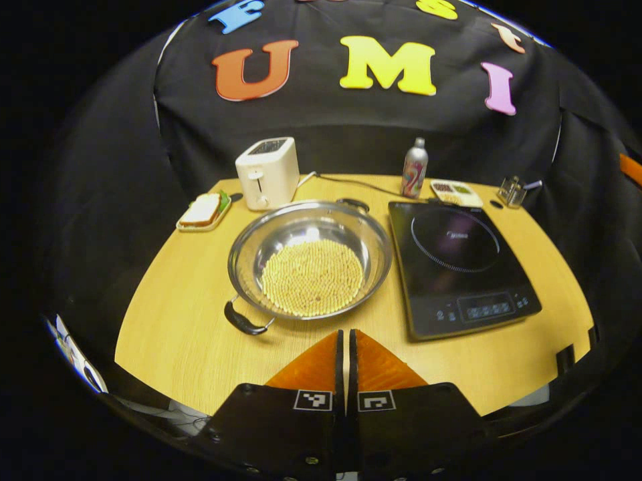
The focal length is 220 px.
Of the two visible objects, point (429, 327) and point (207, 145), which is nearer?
point (429, 327)

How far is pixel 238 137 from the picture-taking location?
636mm

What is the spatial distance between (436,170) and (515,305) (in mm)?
655

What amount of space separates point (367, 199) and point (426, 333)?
416mm

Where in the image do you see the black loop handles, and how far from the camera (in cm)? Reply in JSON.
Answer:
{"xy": [243, 321], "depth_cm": 21.7}

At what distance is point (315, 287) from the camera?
13.39 inches

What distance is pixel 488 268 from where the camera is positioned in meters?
0.27

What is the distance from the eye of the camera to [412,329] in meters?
0.22

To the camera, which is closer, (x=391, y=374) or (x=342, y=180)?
(x=391, y=374)

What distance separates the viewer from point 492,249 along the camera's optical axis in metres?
0.29

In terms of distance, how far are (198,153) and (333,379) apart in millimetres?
891

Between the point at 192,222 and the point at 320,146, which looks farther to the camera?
the point at 320,146

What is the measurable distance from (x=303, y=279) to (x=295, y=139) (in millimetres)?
546

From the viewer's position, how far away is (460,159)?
0.64 meters

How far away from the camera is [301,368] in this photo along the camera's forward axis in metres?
0.10

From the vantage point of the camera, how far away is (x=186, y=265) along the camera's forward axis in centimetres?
40.2

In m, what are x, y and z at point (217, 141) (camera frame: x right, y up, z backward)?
(-0.392, 0.403, -0.643)

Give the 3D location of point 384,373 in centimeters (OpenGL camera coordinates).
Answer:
(3.0, -7.8, -8.6)
